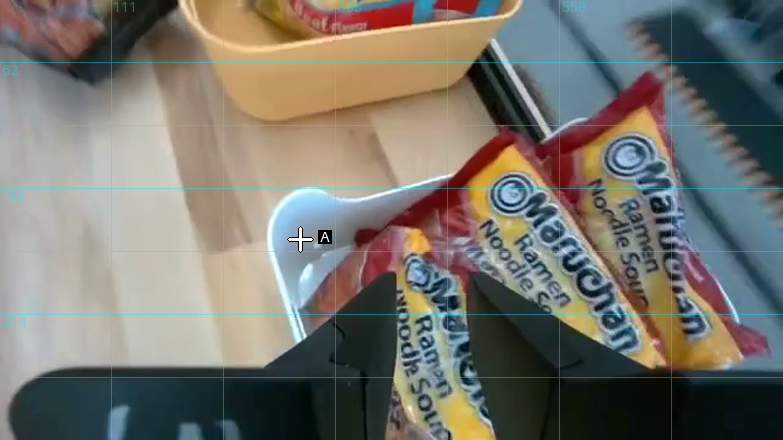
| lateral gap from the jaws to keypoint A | 2.3 inches to the left |
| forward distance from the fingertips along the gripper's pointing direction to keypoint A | 3.3 inches |
